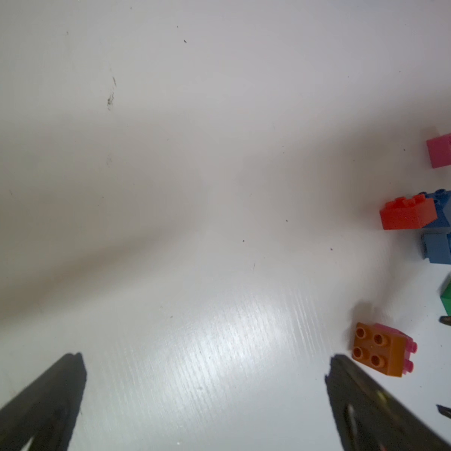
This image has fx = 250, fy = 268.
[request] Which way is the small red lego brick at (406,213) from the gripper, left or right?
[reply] Right
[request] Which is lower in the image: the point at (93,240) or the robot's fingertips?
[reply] The robot's fingertips
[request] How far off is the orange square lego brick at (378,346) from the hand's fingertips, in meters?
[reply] 0.197m
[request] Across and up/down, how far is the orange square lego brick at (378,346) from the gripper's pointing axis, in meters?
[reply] Right 0.148m, down 0.097m
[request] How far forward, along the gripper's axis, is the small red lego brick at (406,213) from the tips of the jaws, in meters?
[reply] 0.149m
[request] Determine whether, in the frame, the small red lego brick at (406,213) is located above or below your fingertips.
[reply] Above
